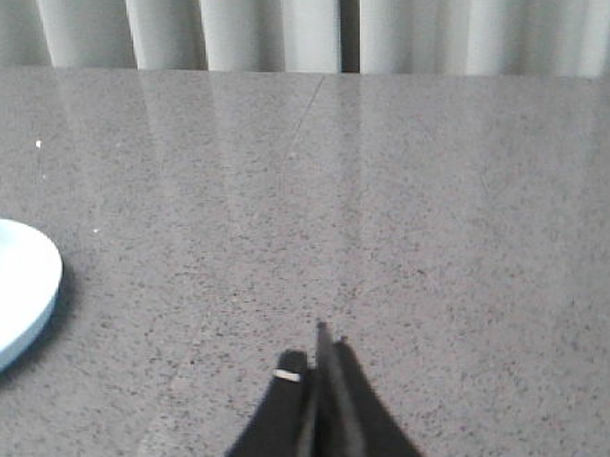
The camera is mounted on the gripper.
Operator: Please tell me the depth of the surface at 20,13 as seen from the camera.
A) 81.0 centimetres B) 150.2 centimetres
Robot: A)
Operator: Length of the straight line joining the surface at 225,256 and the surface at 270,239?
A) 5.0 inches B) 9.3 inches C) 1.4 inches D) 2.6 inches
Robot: C)
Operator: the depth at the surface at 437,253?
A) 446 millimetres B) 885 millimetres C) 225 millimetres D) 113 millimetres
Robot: A)
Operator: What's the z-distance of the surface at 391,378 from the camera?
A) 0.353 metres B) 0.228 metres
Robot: A)
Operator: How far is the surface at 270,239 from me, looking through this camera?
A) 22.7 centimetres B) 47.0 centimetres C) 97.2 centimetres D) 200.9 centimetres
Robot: B)
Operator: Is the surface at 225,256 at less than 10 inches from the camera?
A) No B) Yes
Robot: A)
